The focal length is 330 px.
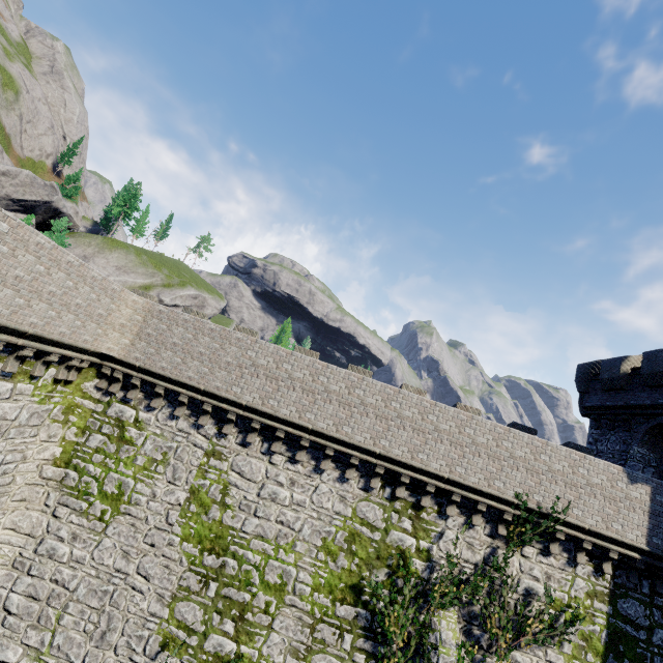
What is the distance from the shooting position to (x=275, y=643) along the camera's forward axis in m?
11.3

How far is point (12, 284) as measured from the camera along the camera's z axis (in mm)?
8641

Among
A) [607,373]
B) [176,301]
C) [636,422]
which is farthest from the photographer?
[176,301]

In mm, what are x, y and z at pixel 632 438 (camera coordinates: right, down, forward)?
(15688, 5589, 17281)

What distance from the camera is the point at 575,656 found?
11617 mm

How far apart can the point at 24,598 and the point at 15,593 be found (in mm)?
377

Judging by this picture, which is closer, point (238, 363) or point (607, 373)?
point (238, 363)

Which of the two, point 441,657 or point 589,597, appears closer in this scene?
point 441,657

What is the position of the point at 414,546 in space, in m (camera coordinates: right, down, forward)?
(3.08, 7.93, 12.23)

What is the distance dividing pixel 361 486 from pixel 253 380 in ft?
19.0

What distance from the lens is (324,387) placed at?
13000 mm

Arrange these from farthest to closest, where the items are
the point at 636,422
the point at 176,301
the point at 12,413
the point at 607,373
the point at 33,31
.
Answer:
the point at 33,31
the point at 176,301
the point at 607,373
the point at 636,422
the point at 12,413

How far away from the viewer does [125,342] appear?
13039 mm

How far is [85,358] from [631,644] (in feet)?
72.6

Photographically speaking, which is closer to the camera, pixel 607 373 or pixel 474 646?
pixel 474 646

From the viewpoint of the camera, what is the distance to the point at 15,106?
5806cm

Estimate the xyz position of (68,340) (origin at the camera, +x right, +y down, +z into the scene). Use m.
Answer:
(-8.73, 0.29, 11.02)

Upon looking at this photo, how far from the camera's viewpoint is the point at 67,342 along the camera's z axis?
10930 millimetres

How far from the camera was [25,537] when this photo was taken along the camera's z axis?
38.6 feet

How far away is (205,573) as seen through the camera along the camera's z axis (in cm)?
1175

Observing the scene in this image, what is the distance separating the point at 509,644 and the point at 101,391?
17.4 metres

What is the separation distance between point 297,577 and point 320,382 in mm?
6917

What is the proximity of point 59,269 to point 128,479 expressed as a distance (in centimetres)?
779
